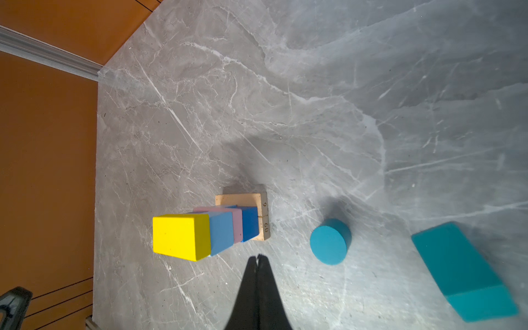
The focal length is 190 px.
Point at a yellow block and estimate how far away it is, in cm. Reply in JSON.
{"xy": [180, 231], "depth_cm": 14.8}
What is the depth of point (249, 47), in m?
0.253
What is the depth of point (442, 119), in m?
0.143
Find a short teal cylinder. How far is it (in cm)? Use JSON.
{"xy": [330, 238], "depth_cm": 15.4}
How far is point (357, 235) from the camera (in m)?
0.170
